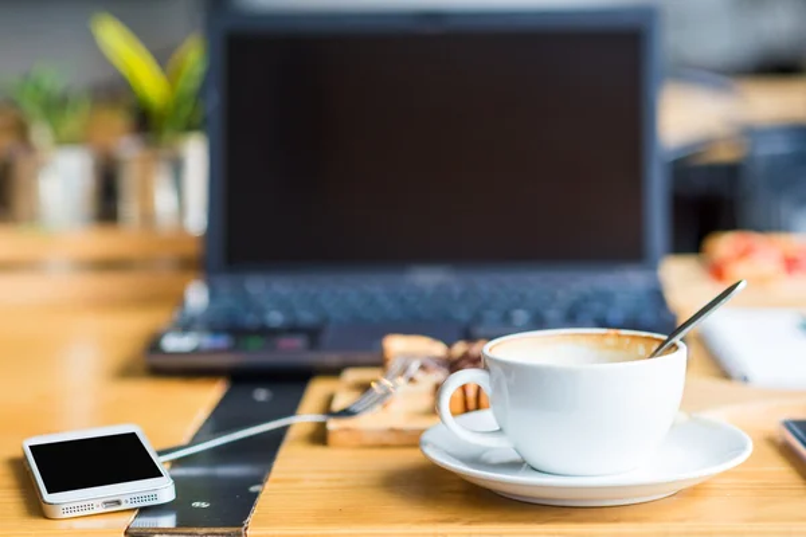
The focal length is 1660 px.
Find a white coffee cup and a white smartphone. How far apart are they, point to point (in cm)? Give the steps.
White coffee cup: at (574, 399), depth ≈ 74.5 cm
White smartphone: at (96, 471), depth ≈ 78.5 cm
Offset across the image ≈ 22.6 cm
Depth offset = 78.5 - 74.5 = 4.0 cm
Distance = sqrt(offset across the image^2 + depth offset^2) = sqrt(22.6^2 + 4.0^2) = 23.0 cm
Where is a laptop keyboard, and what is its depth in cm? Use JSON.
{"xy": [427, 301], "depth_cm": 117.7}
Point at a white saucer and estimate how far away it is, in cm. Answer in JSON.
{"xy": [638, 485], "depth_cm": 73.2}
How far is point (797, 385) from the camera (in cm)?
95.9
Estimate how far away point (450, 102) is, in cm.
125.0
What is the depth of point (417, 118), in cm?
124.9
